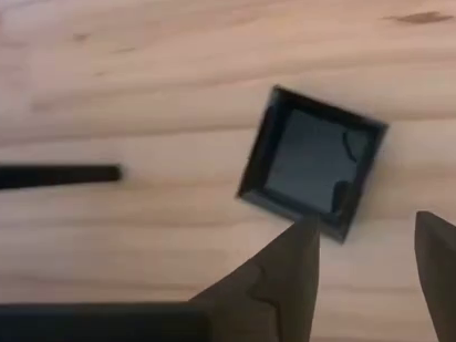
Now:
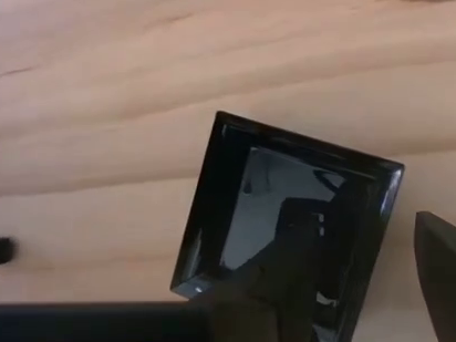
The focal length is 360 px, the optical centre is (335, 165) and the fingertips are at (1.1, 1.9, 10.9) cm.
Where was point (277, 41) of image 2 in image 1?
[314, 41]
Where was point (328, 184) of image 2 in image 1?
[341, 135]
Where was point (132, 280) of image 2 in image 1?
[207, 196]
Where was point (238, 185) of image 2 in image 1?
[280, 135]
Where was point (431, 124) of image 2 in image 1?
[408, 101]
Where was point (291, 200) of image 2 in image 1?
[318, 145]
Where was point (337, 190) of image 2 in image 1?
[346, 139]
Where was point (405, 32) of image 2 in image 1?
[398, 41]
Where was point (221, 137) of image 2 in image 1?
[278, 101]
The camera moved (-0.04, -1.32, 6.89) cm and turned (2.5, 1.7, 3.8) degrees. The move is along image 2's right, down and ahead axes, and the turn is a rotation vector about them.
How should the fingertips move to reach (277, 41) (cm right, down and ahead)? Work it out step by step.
Same point in image 1: (314, 41)
Lens distortion: small
Without the rotation = (314, 41) rotated by (-2.5, -1.7, -3.8) degrees = (296, 60)
Disparity in x = 296 - 277 = 19 px
Pixels from centre = 296 - 335 = -39 px
Depth = (focal length × move right - pixels from centre × move ahead) / disparity = (360 × (-0.04) - (-39) × 6.89) / 19 = (-14.4 - (-268.71)) / 19 = 254.31 / 19 = 13.4 cm
Right of the camera = (x - centre x) × depth / focal length = (277 - 335) × 13.4 / 360 = -2.2 cm
Down from the camera = (y - centre y) × depth / focal length = (41 - 165) × 13.4 / 360 = -4.6 cm
Offset = (right, down, depth) - fingertips = (-2.2, -4.6, 13.4) - (1.1, 1.9, 10.9) = (-3.3, -6.5, 2.5) cm
Between the fingers? no
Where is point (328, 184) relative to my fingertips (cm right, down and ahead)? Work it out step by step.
Same point in image 1: (341, 135)
Lens distortion: small
Without the rotation = (341, 135) rotated by (-2.5, -1.7, -3.8) degrees = (329, 151)
Disparity in y = 151 - 184 = -33 px
Pixels from centre = 151 - 165 = -14 px
Depth = (focal length × move down - pixels from centre × move ahead) / disparity = (360 × (-1.32) - (-14) × 6.89) / (-33) = (-475.2 - (-96.46)) / (-33) = -378.74 / (-33) = 11.5 cm
Right of the camera = (x - centre x) × depth / focal length = (328 - 335) × 11.5 / 360 = -0.2 cm
Down from the camera = (y - centre y) × depth / focal length = (184 - 165) × 11.5 / 360 = 0.6 cm
Offset = (right, down, depth) - fingertips = (-0.2, 0.6, 11.5) - (1.1, 1.9, 10.9) = (-1.3, -1.3, 0.6) cm
Between the fingers? maybe
